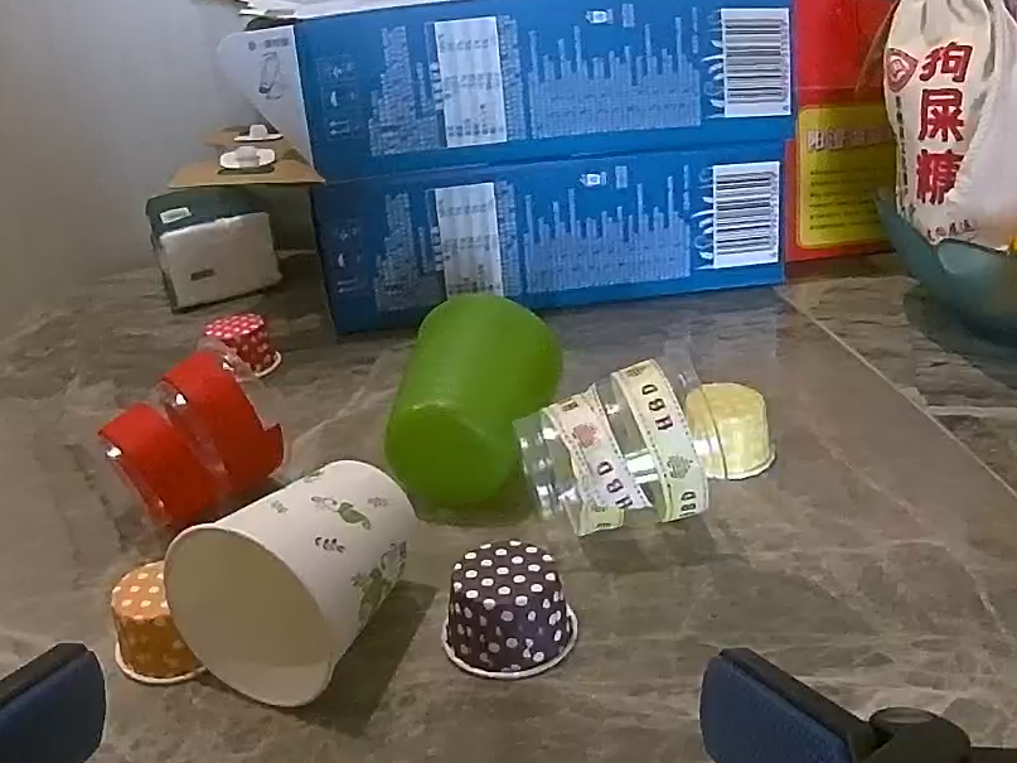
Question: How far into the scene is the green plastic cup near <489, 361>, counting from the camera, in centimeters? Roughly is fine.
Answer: Approx. 41 cm.

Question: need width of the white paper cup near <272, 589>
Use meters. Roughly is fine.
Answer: Approx. 0.06 m.

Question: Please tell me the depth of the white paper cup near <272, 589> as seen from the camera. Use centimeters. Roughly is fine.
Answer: Approx. 30 cm.

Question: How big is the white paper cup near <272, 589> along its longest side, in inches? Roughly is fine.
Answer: Approx. 3 in.

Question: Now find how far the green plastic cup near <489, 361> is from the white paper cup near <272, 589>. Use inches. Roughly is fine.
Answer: Approx. 6 in.

